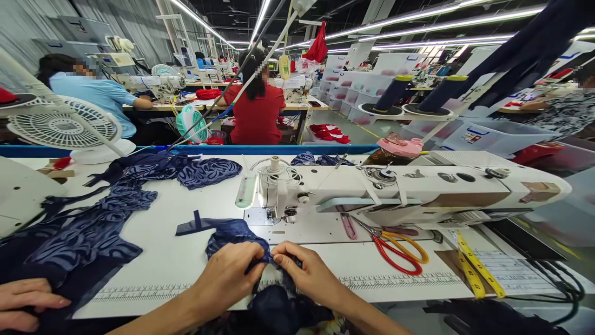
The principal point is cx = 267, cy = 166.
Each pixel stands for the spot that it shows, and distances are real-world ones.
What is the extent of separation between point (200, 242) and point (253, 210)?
0.150 metres

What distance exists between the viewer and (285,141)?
2135mm

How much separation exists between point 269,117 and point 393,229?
944mm

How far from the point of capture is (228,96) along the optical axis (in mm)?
913

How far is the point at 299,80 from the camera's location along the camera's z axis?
1.204m

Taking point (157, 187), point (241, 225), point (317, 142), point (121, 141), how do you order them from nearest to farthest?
1. point (241, 225)
2. point (157, 187)
3. point (121, 141)
4. point (317, 142)

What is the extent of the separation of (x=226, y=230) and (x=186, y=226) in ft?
0.373

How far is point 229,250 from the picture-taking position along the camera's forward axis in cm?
23.9

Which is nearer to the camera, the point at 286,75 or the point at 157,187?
the point at 286,75

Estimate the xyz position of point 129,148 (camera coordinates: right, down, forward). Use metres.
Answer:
(-0.569, -0.099, 0.603)

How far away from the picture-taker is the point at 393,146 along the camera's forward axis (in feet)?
1.431

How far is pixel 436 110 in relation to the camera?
1.392 ft

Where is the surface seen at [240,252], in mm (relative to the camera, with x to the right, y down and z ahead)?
(-43, 182, 234)

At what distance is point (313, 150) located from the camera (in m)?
0.773

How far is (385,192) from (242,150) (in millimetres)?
596

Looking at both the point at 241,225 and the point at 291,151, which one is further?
the point at 291,151

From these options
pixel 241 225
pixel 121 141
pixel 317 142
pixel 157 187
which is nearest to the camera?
pixel 241 225

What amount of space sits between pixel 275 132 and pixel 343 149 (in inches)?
21.39

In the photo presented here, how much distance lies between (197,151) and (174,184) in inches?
10.09

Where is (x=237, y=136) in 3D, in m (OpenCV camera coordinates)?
(-0.216, -0.296, 1.070)

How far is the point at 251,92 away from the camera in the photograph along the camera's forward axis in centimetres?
83.2

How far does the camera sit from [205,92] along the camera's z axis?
126.6 centimetres

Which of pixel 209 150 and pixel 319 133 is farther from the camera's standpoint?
pixel 319 133
